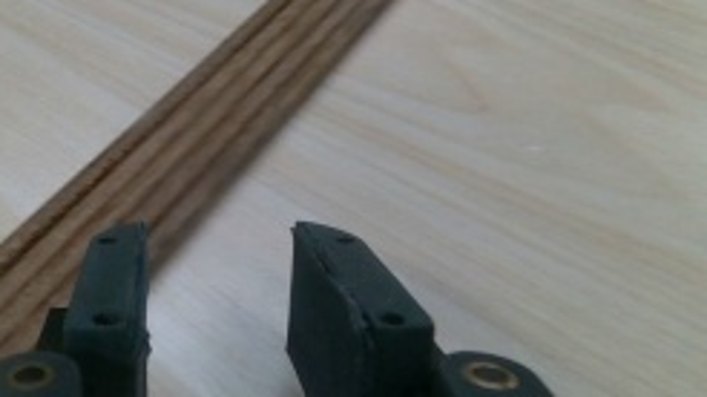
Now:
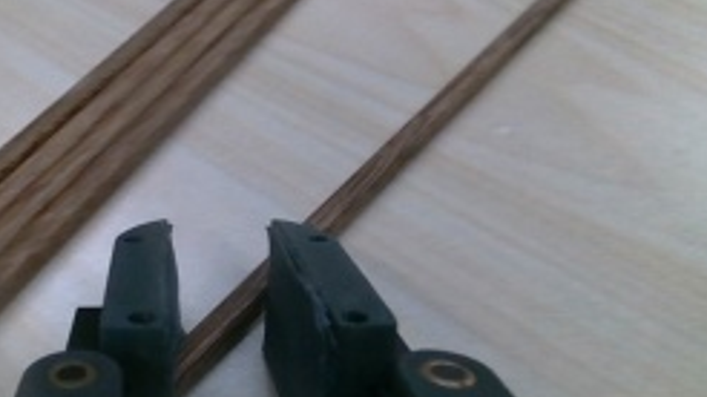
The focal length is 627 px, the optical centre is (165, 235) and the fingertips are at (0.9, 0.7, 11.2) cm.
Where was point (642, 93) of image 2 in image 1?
[668, 111]
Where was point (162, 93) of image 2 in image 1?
[218, 122]
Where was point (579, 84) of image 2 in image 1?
[606, 104]
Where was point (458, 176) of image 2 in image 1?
[490, 191]
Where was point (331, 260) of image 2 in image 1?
[361, 261]
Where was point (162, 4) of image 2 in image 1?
[216, 42]
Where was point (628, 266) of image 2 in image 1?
[654, 271]
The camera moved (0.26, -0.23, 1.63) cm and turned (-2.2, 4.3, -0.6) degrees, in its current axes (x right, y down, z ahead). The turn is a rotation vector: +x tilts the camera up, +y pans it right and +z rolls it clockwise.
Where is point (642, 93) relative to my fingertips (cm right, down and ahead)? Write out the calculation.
In image 1: (668, 111)
Lens distortion: small
With the camera's turn undone = (668, 111) rotated by (2.2, -4.3, 0.6) degrees = (600, 98)
Shift in x = 600 - 642 = -42 px
Pixels from centre = 600 - 165 = 435 px
Depth = (focal length * move right - pixels from centre * move ahead) / shift = (627 * 0.26 - 435 * 1.63) / (-42) = (163.02 - 709.05) / (-42) = -546.03 / (-42) = 13.0 cm
Right of the camera = (x - centre x) * depth / focal length = (642 - 165) * 13.0 / 627 = 9.9 cm
Down from the camera = (y - centre y) * depth / focal length = (93 - 235) * 13.0 / 627 = -2.9 cm
From the fingertips = (right, down, depth) - fingertips = (9.9, -2.9, 13.0) - (0.9, 0.7, 11.2) = (9.0, -3.6, 1.8) cm
Would the fingertips close on that exact spot? no
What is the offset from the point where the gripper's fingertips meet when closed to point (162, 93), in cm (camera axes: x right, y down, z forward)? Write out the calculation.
In image 1: (218, 122)
Lens distortion: small, but the point shifts too little to triangulate reliably
Estimated depth ≈ 13.8 cm
Right of the camera = (x - centre x) * depth / focal length = (162 - 165) * 13.8 / 627 = -0.1 cm
Down from the camera = (y - centre y) * depth / focal length = (93 - 235) * 13.8 / 627 = -3.1 cm
From the fingertips = (right, down, depth) - fingertips = (-0.1, -3.1, 13.8) - (0.9, 0.7, 11.2) = (-1.0, -3.8, 2.6) cm
Would the fingertips close on that exact spot? no
